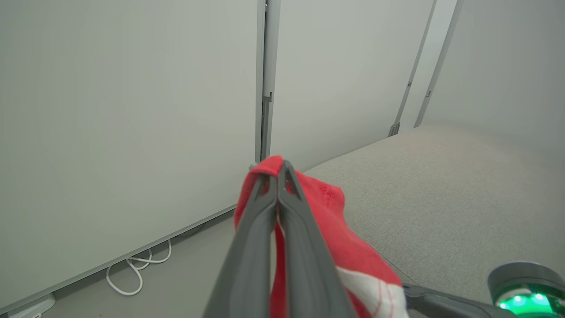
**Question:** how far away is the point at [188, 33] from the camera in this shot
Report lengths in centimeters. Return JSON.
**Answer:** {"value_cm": 50.9}

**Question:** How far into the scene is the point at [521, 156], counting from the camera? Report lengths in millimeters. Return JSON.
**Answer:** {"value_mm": 762}

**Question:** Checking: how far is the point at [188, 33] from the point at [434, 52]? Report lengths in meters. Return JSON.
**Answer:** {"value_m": 1.283}

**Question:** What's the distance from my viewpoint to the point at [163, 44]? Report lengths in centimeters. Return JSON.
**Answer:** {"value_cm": 48.6}

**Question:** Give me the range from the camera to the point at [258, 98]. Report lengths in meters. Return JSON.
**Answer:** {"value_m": 0.719}

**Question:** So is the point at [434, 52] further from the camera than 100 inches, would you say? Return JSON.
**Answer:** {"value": false}

